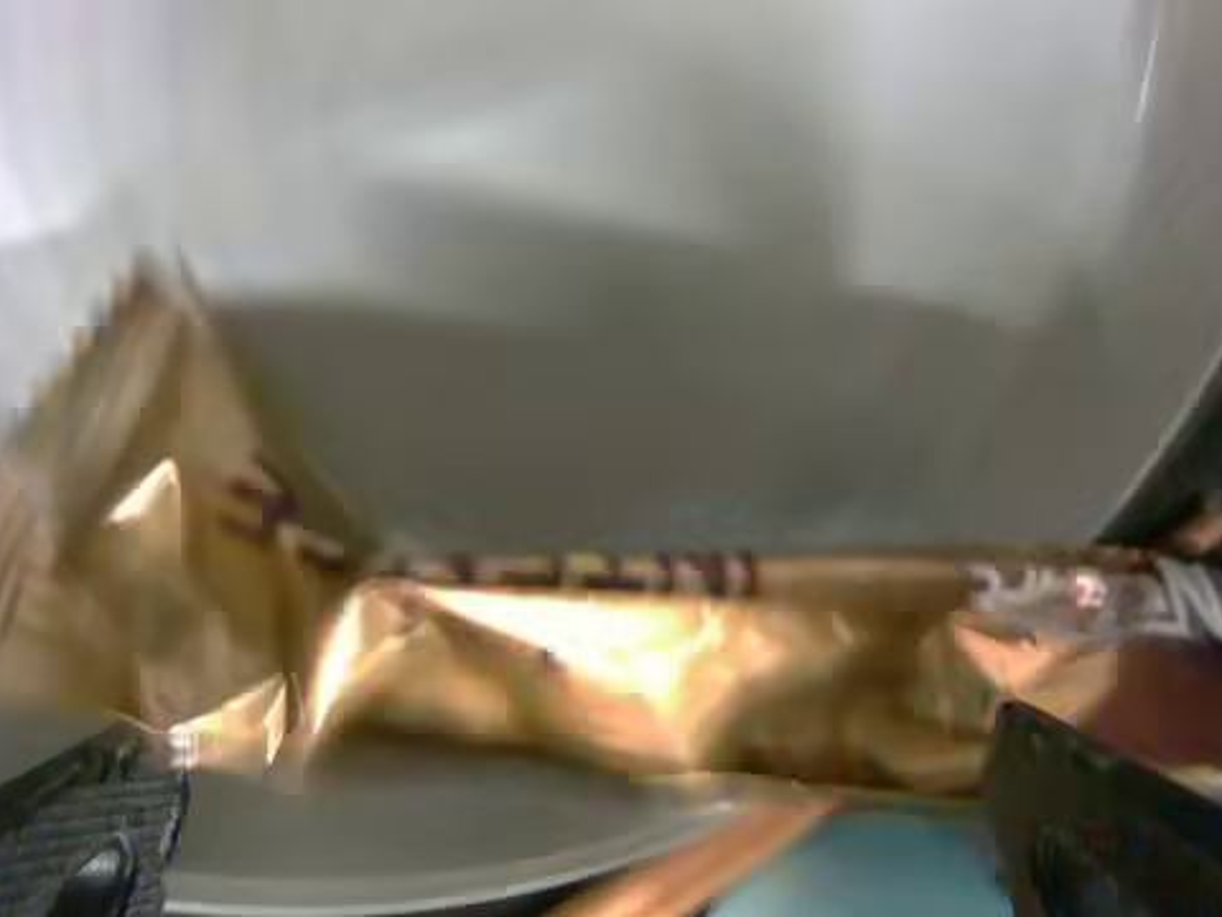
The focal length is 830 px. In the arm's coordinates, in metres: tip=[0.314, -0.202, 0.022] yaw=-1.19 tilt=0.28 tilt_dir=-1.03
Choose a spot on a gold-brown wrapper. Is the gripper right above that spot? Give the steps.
Gold-brown wrapper: at (614, 650)
Going straight down, the gripper lands at: (571, 724)
Error right in the image ≈ 0.006 m
Error up in the image ≈ 0.009 m
Image right, in the arm's axes = (cos(yaw), sin(yaw)) = (cos(-1.19), sin(-1.19)) = (0.372, -0.928)
Image up, in the arm's axes = (-sin(yaw), cos(yaw)) = (0.928, 0.372)
Move = error right × image right + error up × image up = 0.006 × (0.372, -0.928) + 0.009 × (0.928, 0.372) = (0.011, -0.002) m
New position = tip + move = (0.314, -0.202) + (0.011, -0.002) = (0.325, -0.204) m
Distance to move = √(0.011² + (-0.002)²) = 0.011 m
Lined up (within 0.02 m)? 0.011 < 0.02, so yes
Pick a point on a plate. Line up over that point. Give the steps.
Plate: at (665, 230)
Going straight down, the gripper lands at: (571, 724)
Error right in the image ≈ 0.017 m
Error up in the image ≈ 0.054 m
Image right, in the arm's axes = (cos(yaw), sin(yaw)) = (cos(-1.19), sin(-1.19)) = (0.372, -0.928)
Image up, in the arm's axes = (-sin(yaw), cos(yaw)) = (0.928, 0.372)
Move = error right × image right + error up × image up = 0.017 × (0.372, -0.928) + 0.054 × (0.928, 0.372) = (0.056, 0.004) m
New position = tip + move = (0.314, -0.202) + (0.056, 0.004) = (0.370, -0.198) m
Distance to move = √(0.056² + 0.004²) = 0.056 m
Lined up already (within 0.02 m)? 0.056 ≥ 0.02, so no
